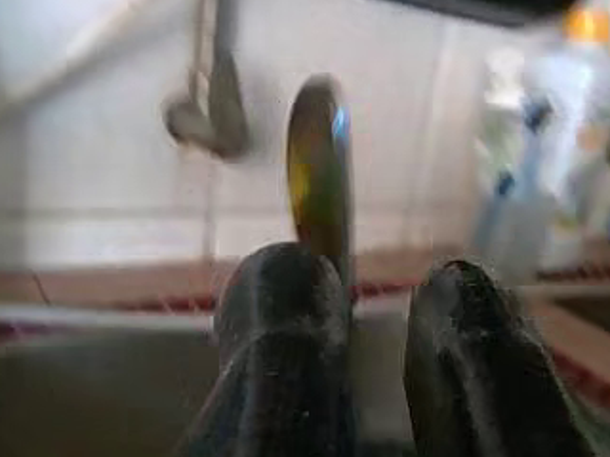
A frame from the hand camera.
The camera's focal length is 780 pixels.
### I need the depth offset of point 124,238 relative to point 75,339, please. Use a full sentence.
Point 124,238 sits deeper in the scene than point 75,339, by 93 mm.

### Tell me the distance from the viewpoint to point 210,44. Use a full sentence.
Looking through the camera, point 210,44 is about 507 mm away.

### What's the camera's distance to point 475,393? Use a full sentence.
The depth of point 475,393 is 69 mm.

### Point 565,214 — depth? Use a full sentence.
The range from the camera to point 565,214 is 666 mm.

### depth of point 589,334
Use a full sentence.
The distance between the lens and point 589,334 is 570 mm.

